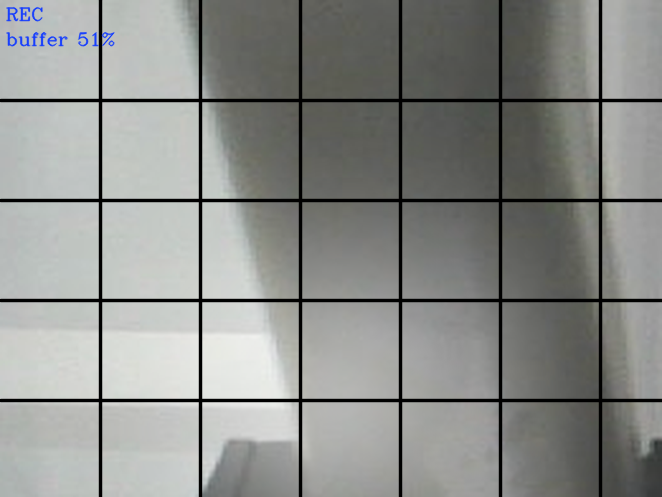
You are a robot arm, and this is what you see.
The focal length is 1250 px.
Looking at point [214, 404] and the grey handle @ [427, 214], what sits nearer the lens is the grey handle @ [427, 214].
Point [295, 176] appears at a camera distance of 63 millimetres.
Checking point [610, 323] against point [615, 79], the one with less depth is point [610, 323].
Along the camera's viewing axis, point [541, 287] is 67 millimetres out.
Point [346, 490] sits 76 millimetres from the camera.
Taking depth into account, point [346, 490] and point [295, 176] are 22 millimetres apart.
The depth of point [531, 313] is 68 millimetres.
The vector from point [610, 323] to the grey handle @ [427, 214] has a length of 16 millimetres.
